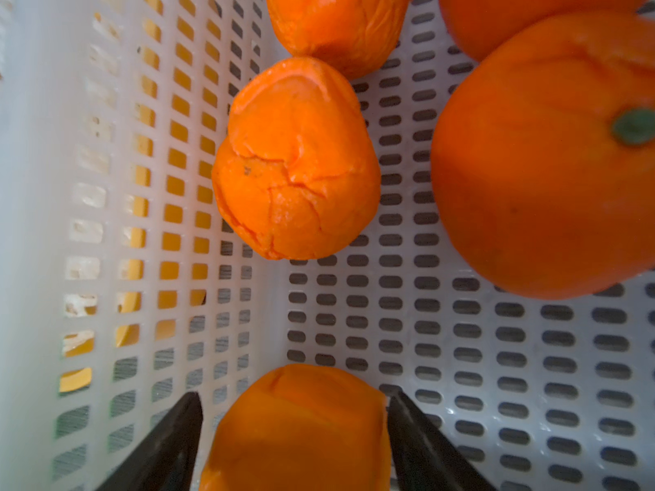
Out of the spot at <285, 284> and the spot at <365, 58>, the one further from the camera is the spot at <285, 284>.
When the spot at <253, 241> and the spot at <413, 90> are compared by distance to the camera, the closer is the spot at <253, 241>.
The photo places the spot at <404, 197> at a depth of 14.2 cm.
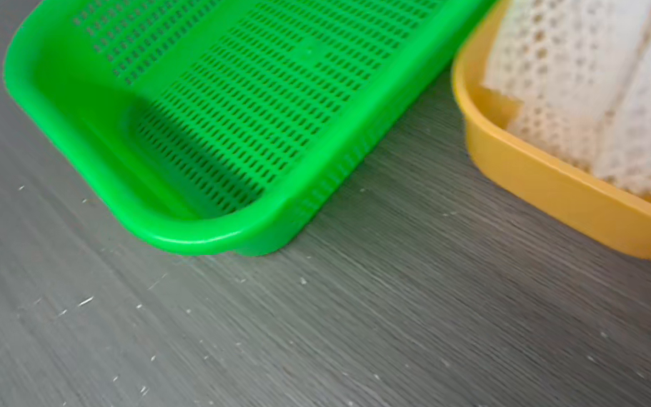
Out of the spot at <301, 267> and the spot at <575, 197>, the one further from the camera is the spot at <301, 267>.
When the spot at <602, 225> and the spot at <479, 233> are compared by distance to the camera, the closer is the spot at <602, 225>.
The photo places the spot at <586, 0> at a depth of 23.6 cm.
